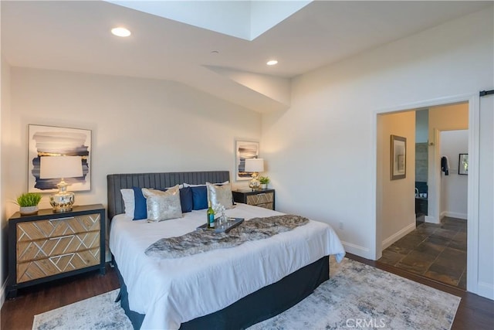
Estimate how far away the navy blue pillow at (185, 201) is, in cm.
362.4
